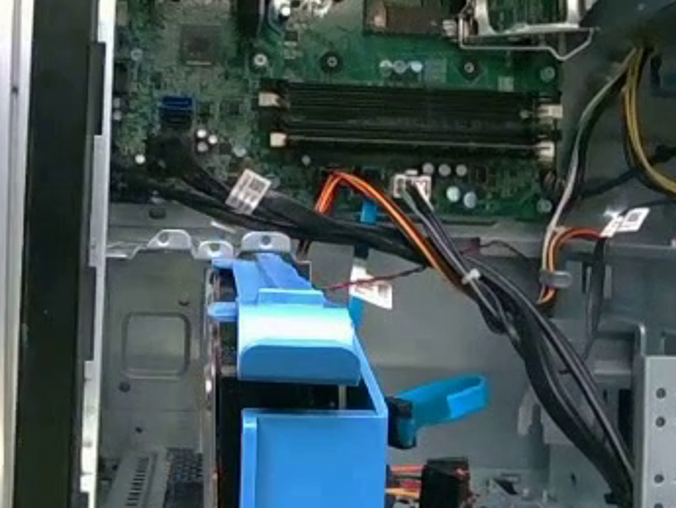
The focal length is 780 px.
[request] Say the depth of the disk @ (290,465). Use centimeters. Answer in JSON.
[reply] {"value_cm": 11.3}
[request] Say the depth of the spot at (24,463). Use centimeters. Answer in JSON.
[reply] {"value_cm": 24.8}
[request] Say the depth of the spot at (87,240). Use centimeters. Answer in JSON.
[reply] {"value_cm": 25.3}
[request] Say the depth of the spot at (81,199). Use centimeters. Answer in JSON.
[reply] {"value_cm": 24.8}
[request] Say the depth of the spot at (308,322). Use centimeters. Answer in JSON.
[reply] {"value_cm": 12.3}
